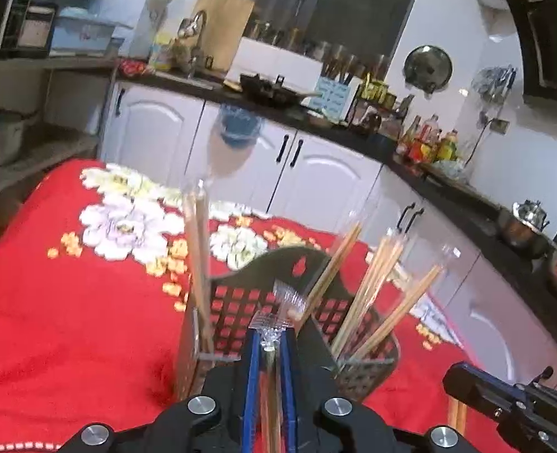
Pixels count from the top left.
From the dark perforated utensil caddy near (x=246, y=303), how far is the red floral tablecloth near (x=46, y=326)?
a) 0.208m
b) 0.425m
a)

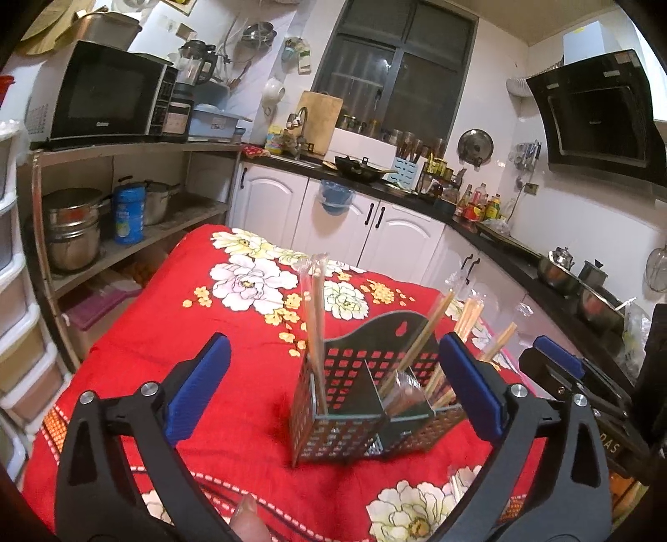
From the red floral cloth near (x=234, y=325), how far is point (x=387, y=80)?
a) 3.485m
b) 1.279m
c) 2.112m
c)

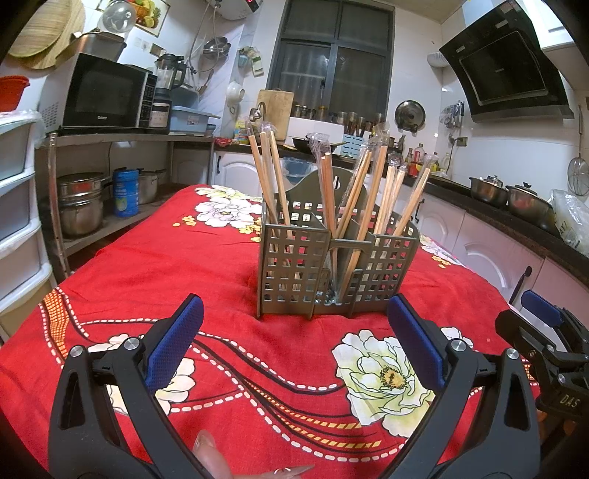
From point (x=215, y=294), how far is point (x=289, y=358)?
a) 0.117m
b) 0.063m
a)

